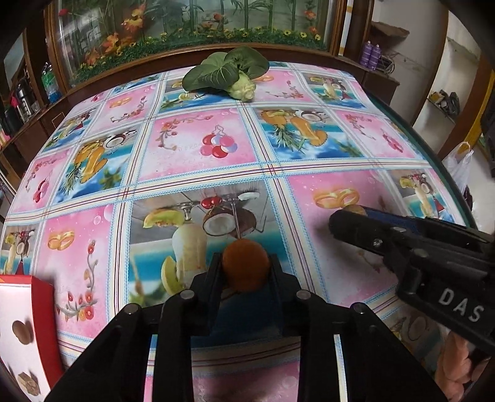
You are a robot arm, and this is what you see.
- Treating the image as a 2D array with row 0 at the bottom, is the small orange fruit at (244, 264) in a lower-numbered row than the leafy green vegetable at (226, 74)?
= yes
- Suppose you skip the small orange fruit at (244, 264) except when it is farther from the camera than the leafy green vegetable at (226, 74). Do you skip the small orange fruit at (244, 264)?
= yes
